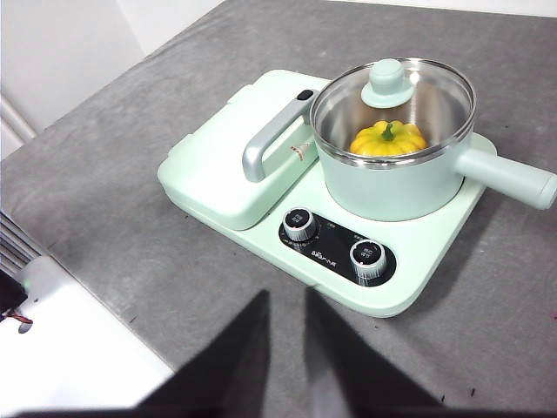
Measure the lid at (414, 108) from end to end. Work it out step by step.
True span ≈ 15.4 cm
Endpoints: (313, 126), (476, 98)
Span in the image = √((476 - 313)² + (126 - 98)²) = 165 px
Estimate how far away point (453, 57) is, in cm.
65.5
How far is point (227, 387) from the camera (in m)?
0.072
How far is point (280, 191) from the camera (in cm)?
45.9
